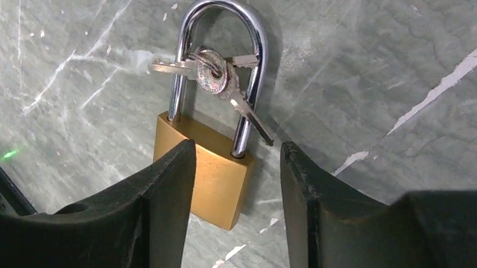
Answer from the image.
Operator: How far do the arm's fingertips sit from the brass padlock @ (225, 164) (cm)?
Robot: 1.6
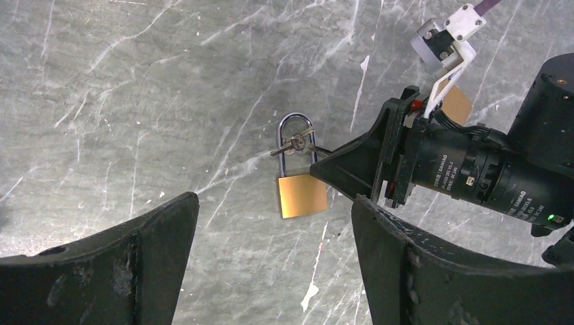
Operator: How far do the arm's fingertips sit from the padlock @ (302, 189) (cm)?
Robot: 17.9
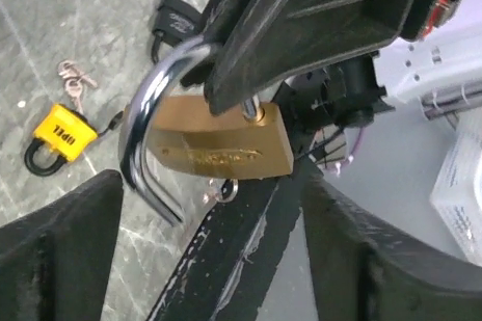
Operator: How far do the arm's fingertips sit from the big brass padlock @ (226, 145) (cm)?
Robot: 3.9
